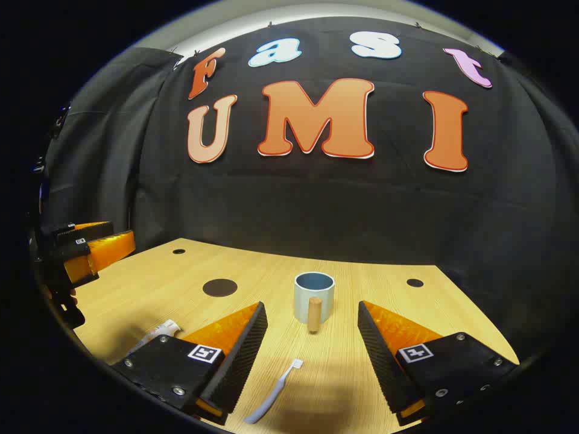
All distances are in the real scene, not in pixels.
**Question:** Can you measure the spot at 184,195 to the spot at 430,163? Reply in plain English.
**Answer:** Straight-line distance, the spot at 184,195 to the spot at 430,163: 89.3 cm.

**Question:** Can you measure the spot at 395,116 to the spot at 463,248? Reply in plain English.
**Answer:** Straight-line distance, the spot at 395,116 to the spot at 463,248: 54.2 cm.

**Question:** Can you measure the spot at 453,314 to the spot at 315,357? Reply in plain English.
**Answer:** Straight-line distance, the spot at 453,314 to the spot at 315,357: 31.5 cm.

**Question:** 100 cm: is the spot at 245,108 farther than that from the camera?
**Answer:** no

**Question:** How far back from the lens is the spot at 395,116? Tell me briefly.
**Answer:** The spot at 395,116 is at a depth of 41.3 cm.

